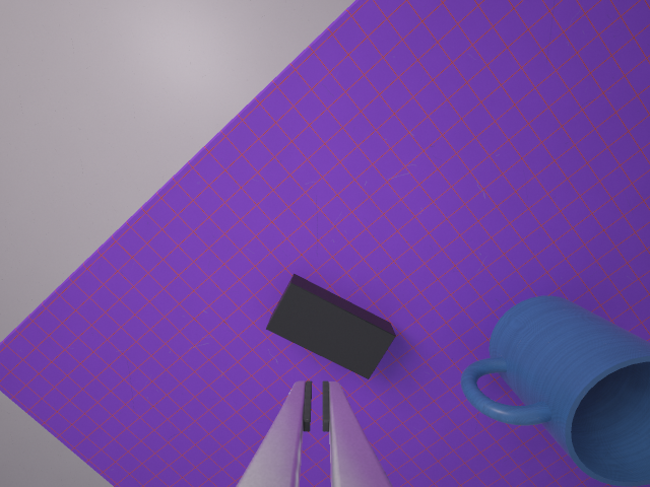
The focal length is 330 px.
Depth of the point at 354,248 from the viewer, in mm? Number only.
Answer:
236
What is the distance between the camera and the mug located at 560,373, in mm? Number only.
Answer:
181
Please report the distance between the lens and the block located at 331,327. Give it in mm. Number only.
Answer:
225
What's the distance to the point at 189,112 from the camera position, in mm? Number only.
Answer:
858
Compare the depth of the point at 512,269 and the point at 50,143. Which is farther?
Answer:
point at 50,143
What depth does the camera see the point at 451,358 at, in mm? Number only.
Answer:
253
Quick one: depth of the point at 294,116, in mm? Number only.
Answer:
218
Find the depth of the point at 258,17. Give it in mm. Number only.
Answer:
812
